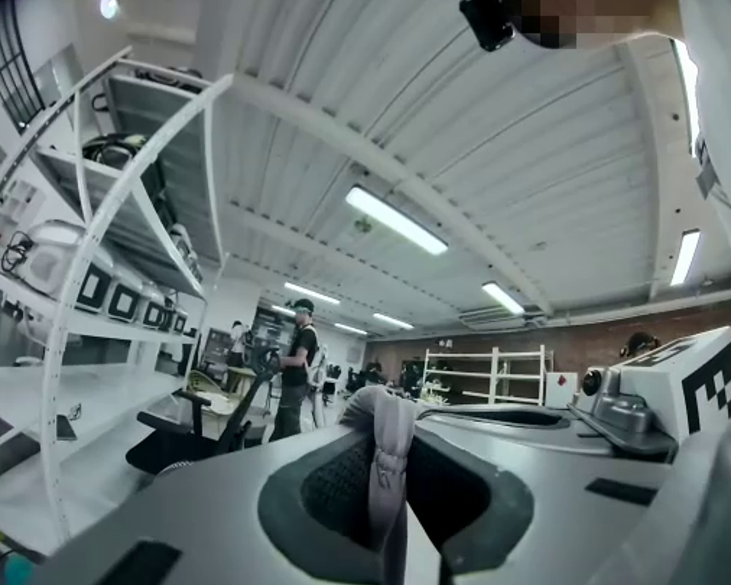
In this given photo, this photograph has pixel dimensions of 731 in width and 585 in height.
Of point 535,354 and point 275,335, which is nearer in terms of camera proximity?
point 535,354

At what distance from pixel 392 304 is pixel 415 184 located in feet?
11.643

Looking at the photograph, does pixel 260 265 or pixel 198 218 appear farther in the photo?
pixel 260 265

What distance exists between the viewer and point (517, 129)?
1.205m

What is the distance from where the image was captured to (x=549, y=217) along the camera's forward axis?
5.890 feet

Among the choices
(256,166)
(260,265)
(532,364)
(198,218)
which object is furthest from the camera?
(260,265)

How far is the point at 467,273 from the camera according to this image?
3.287 metres

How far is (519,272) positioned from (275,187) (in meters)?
3.519

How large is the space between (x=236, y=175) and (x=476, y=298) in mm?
4397

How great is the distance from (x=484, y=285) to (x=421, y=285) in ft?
4.734

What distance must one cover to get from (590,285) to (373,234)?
3.513 meters

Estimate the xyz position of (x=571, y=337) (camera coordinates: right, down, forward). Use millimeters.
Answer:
(3962, 791, 3110)

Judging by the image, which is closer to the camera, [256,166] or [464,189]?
[464,189]

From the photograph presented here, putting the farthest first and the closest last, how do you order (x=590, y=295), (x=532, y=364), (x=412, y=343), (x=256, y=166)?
(x=412, y=343) → (x=532, y=364) → (x=590, y=295) → (x=256, y=166)

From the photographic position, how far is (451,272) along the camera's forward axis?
338.3cm

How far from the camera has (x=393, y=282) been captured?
4078mm

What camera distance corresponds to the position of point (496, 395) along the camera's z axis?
12.233 ft

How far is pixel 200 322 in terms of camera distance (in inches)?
76.90

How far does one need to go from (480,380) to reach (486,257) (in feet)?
10.184

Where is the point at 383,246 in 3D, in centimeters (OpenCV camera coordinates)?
(26.2, -69.0, 321.4)

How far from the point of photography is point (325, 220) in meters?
2.931

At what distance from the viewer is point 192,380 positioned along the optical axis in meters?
3.117

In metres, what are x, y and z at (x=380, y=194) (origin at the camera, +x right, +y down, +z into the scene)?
(0.150, -1.063, 2.269)
